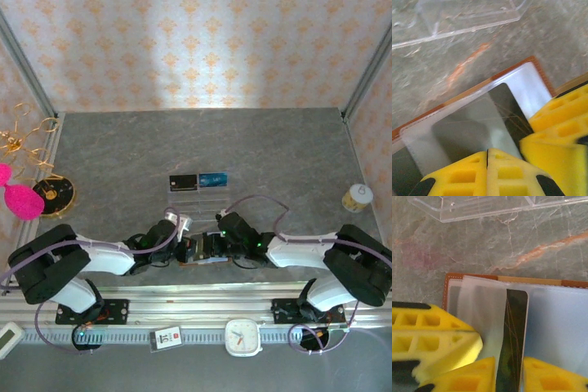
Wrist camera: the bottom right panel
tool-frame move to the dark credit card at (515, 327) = 0.3 cm right / 2.1 cm up / 0.4 cm forward.
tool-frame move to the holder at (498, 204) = 0.8 cm left / 7.9 cm up / 7.1 cm forward.
